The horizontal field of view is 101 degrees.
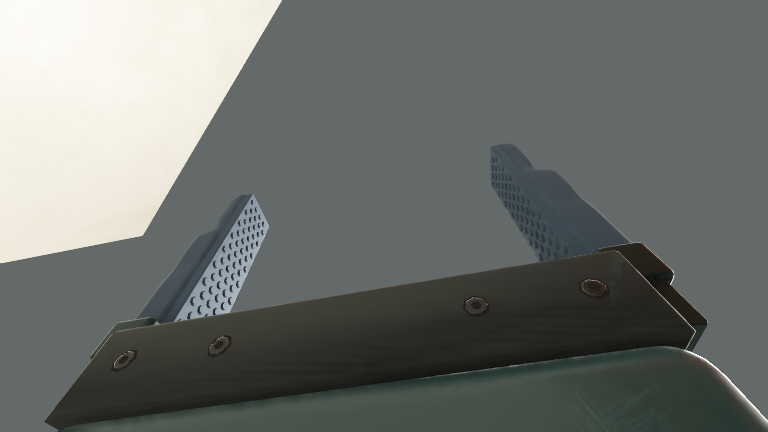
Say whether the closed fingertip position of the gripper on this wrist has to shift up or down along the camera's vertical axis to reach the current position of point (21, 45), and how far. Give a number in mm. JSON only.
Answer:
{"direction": "up", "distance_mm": 293}

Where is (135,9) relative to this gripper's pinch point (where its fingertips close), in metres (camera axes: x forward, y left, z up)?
(0.576, 0.560, 0.457)

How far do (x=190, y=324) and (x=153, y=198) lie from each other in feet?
4.59

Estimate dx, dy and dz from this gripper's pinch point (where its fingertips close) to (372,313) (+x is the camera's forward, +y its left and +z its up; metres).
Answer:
(-0.090, -0.003, -0.032)

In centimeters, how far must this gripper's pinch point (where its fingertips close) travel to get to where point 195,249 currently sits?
7.7

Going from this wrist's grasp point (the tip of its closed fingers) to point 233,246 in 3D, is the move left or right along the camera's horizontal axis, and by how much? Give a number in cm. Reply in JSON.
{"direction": "left", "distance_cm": 5.4}

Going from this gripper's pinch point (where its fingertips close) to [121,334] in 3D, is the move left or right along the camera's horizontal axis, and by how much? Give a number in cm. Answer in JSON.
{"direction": "left", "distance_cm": 5.3}

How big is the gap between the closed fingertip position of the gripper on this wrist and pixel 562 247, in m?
0.09

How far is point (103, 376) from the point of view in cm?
6.3

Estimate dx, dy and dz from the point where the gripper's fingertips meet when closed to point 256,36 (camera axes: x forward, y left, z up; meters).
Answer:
(1.069, 0.481, 0.672)

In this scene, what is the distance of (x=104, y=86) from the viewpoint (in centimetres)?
76.5

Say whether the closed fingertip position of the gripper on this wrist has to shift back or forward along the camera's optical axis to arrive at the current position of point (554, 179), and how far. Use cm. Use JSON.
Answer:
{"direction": "back", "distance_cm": 4.3}

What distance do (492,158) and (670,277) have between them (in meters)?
0.08

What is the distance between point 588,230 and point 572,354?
0.05 meters

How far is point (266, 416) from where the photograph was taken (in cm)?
4.9

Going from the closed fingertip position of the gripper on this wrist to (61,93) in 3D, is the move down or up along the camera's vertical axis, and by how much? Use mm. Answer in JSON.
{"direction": "up", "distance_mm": 249}

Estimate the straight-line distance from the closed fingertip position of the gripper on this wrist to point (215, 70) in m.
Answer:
1.22

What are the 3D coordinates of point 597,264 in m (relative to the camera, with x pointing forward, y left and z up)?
(0.061, -0.041, -0.009)

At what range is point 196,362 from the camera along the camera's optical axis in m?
0.06

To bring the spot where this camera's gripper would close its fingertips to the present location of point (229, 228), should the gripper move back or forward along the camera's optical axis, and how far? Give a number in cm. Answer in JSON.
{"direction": "back", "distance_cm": 2.4}
